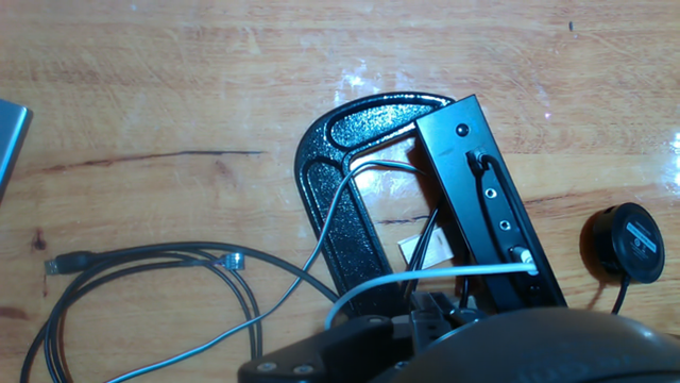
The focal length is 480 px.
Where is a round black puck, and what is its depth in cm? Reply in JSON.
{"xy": [627, 234], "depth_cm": 35.1}
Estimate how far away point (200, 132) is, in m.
0.397
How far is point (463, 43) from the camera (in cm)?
39.5
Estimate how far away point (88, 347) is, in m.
0.392
